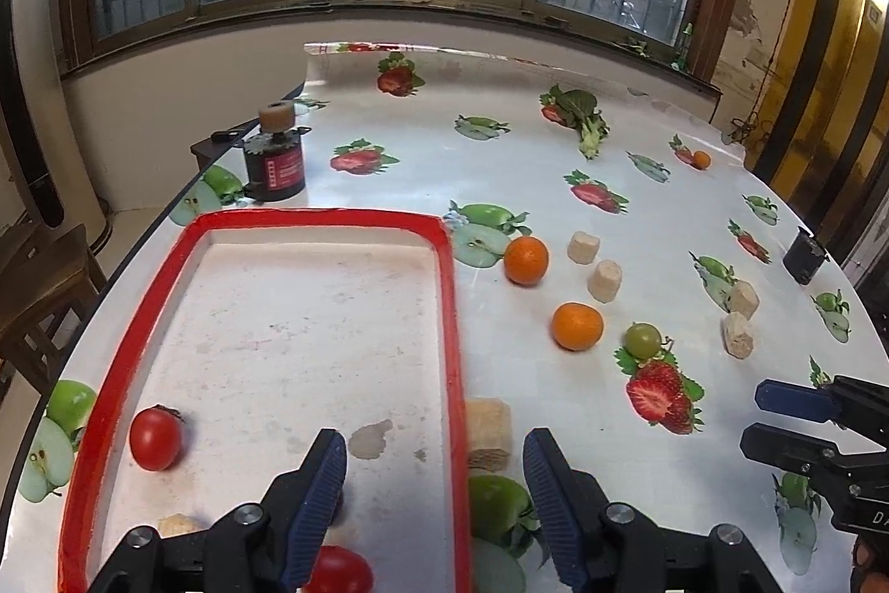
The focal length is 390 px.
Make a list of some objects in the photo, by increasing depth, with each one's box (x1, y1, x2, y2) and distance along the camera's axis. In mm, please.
- beige wooden block: [157, 513, 204, 539]; 142 mm
- red tomato: [129, 406, 183, 471]; 163 mm
- beige wooden block: [465, 398, 512, 472]; 190 mm
- orange fruit: [551, 302, 604, 351]; 243 mm
- green grape: [623, 323, 662, 361]; 251 mm
- beige wooden block: [722, 312, 754, 359]; 265 mm
- orange fruit: [503, 236, 549, 286]; 275 mm
- beige wooden block: [588, 260, 622, 303]; 282 mm
- beige wooden block: [726, 280, 759, 320]; 292 mm
- small black container: [243, 100, 308, 202]; 307 mm
- beige wooden block: [567, 231, 600, 265]; 307 mm

